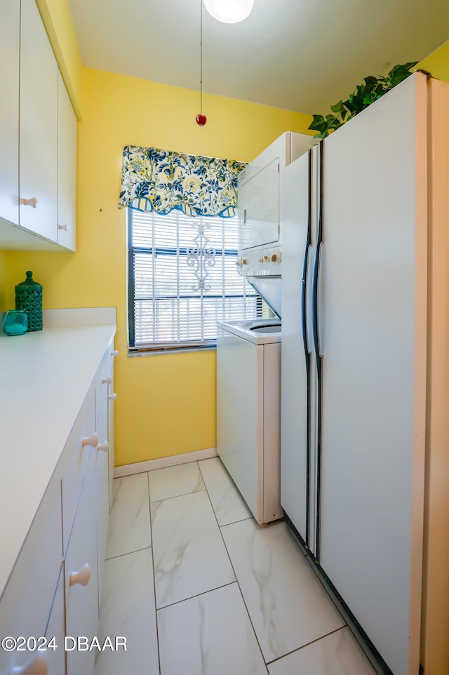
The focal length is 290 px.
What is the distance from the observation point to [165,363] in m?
2.12

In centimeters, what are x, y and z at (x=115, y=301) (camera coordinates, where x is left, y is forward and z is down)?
(75, 198, -25)

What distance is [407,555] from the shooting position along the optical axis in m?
0.84

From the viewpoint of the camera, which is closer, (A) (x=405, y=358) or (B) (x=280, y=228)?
(A) (x=405, y=358)

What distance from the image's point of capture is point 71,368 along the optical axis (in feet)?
3.14

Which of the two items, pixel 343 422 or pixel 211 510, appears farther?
pixel 211 510

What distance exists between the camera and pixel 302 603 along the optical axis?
1218mm

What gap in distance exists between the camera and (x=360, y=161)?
3.19 feet

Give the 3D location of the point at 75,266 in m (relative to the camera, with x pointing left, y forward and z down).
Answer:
(0.97, 1.89, -0.46)

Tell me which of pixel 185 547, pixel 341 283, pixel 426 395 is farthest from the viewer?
pixel 185 547

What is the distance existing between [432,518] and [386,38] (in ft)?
7.74

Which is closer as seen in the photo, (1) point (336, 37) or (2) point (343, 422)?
(2) point (343, 422)

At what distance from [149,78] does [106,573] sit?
9.38 feet

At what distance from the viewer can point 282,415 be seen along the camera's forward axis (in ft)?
5.01

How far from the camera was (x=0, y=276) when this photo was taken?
5.37 feet

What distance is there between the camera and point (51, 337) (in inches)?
60.8

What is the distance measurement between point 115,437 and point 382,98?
7.33ft

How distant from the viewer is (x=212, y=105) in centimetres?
209

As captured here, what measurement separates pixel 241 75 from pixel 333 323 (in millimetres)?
1850

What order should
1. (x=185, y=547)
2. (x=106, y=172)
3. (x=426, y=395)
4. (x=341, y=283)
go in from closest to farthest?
1. (x=426, y=395)
2. (x=341, y=283)
3. (x=185, y=547)
4. (x=106, y=172)

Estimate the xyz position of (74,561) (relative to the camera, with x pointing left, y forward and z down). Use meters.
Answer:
(0.34, 0.65, 0.50)

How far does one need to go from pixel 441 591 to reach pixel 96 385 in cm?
123

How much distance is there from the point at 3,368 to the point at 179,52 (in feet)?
6.51
